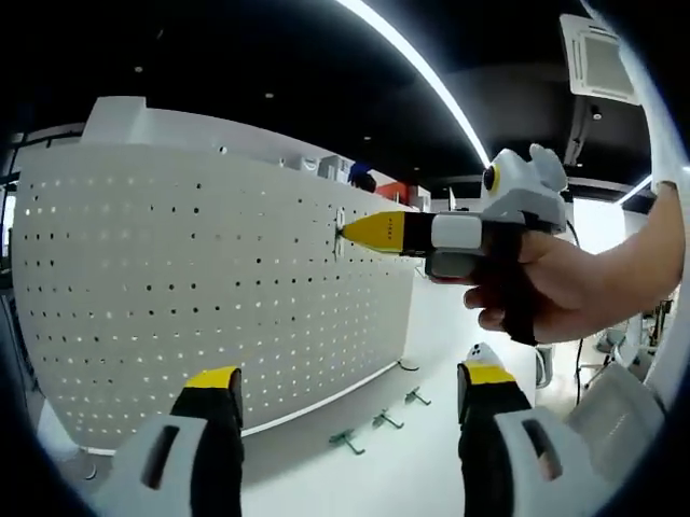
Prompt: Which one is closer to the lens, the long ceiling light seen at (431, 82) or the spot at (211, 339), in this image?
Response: the spot at (211, 339)

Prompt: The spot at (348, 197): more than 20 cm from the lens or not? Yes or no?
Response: Yes.

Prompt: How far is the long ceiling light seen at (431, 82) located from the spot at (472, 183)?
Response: ~381.1 cm

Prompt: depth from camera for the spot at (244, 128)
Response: Estimated at 228.9 cm.

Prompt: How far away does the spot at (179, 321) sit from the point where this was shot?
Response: Somewhere near 18.6 cm.

